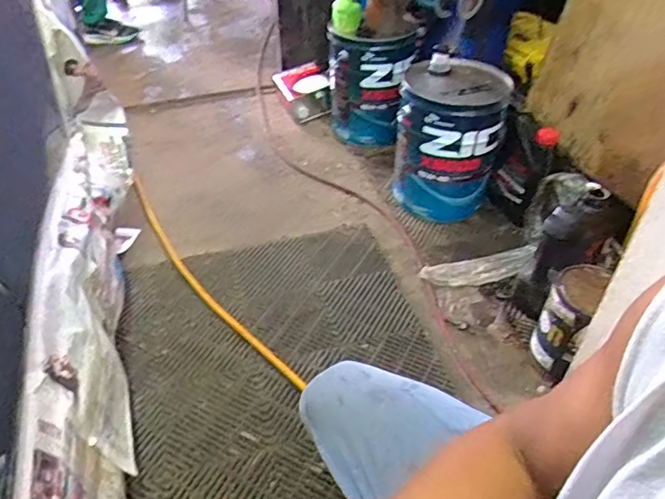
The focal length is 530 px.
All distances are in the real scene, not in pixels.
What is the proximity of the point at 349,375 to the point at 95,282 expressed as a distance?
1.910 feet

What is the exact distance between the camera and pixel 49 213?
0.944 m

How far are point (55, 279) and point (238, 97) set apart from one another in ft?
5.157

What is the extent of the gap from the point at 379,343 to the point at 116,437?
596mm

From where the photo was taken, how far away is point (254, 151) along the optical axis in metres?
1.869

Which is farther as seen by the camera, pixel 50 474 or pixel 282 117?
pixel 282 117

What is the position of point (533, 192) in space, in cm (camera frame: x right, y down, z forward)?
(54.9, -15.6, 144.9)

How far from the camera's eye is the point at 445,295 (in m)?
1.358

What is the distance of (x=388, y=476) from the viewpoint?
2.082ft

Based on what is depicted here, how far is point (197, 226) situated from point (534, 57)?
3.660 feet

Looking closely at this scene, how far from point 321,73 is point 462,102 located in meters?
0.896

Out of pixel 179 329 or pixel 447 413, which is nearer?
pixel 447 413

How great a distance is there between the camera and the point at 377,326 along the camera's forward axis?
127.6cm

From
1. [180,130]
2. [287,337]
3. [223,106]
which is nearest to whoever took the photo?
[287,337]

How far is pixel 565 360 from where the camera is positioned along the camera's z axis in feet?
3.598

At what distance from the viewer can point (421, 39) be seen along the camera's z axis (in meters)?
1.829

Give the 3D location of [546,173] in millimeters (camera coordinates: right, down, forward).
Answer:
(597, -212, 1476)

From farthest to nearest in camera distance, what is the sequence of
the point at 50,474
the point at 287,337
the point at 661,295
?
the point at 287,337, the point at 50,474, the point at 661,295

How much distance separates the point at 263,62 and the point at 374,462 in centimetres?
211.0

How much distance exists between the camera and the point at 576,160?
141.8cm

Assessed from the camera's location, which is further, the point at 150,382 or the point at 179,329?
the point at 179,329

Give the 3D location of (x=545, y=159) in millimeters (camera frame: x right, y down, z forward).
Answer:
(589, -249, 1466)

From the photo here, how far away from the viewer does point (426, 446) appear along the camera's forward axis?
2.079 feet
